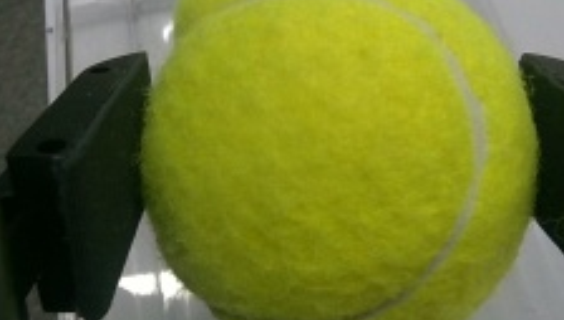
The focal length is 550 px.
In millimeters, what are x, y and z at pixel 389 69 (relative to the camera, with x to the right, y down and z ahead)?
(16, -13, 80)

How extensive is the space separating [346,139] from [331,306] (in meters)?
0.025

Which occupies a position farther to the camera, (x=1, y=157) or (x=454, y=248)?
(x=1, y=157)

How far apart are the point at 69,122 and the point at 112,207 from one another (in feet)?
0.049

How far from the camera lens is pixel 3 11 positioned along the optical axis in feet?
3.537

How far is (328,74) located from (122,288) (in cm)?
13.4

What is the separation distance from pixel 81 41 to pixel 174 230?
0.161 m

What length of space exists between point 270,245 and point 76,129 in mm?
33

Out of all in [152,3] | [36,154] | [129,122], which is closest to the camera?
[36,154]

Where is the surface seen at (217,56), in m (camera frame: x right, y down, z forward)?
(-0.010, -0.016, 0.087)

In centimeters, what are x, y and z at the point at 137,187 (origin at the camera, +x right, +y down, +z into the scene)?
(-2.6, 0.5, 9.9)

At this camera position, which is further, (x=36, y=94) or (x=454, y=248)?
(x=36, y=94)

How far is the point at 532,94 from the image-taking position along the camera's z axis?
0.326ft

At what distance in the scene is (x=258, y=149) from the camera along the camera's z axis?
0.082 meters

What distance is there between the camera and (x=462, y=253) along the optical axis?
0.269 feet

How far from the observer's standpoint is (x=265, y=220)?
8.2 centimetres

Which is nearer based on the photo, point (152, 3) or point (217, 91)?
point (217, 91)

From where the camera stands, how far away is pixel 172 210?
0.299 feet

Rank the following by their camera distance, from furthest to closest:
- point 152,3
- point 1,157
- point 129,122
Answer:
point 1,157
point 152,3
point 129,122

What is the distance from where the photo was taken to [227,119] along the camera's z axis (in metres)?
0.085

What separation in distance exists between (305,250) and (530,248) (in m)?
0.134

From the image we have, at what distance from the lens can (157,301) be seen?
184mm

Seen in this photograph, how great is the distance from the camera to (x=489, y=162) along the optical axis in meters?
0.082
